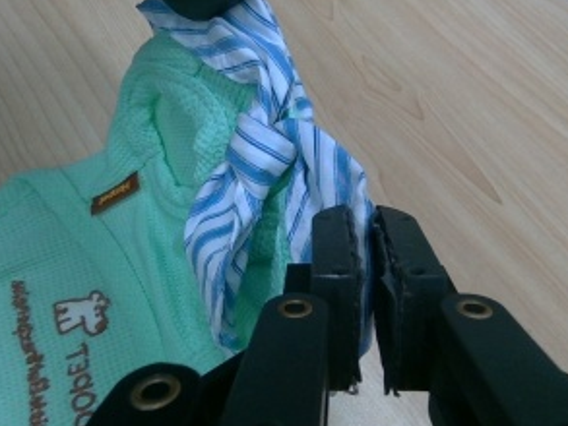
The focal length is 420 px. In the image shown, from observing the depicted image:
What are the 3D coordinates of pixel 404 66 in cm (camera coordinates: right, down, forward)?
(8.2, -9.9, 27.9)

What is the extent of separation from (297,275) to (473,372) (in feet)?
0.117

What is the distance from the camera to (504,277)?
22.0 centimetres

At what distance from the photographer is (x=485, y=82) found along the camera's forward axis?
0.277 m

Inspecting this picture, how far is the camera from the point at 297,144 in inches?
3.85

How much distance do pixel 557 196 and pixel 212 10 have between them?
230mm

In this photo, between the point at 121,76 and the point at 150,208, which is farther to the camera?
the point at 121,76

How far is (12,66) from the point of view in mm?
265

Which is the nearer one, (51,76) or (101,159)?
(101,159)

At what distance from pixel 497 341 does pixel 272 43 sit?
91 mm

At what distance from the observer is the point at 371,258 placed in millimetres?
89

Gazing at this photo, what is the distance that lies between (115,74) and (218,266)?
0.692ft

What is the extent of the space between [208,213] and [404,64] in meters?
0.224

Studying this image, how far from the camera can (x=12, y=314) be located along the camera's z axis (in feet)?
0.668

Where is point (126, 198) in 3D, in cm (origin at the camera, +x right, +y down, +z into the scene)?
(-8.0, -0.7, 22.5)

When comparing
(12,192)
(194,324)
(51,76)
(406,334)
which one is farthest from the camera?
(51,76)

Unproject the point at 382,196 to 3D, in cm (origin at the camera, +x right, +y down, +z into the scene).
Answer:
(5.7, -0.9, 23.9)

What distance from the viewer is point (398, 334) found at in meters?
0.073

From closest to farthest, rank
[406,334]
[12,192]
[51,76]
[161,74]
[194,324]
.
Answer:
[406,334] < [161,74] < [194,324] < [12,192] < [51,76]

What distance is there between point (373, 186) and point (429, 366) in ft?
0.575

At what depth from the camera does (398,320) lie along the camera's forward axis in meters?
0.073

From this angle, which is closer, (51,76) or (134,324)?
(134,324)

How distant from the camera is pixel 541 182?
0.246 m
